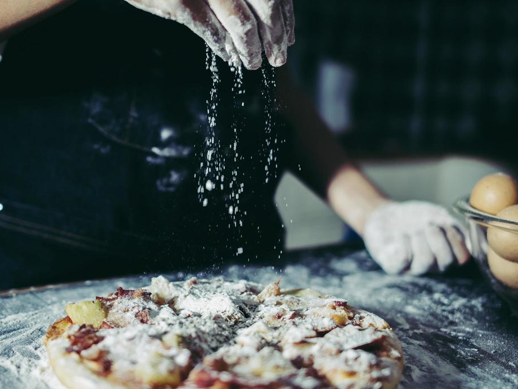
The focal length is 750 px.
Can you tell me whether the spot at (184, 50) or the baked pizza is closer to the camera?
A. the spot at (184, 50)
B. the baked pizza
B
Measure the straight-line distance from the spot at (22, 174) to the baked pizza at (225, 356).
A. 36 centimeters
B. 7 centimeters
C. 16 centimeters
A
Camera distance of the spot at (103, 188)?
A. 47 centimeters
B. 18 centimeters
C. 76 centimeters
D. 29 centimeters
C
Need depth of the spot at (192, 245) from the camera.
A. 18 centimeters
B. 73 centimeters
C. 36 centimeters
B
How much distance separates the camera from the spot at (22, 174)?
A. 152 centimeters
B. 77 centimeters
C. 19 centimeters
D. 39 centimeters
B
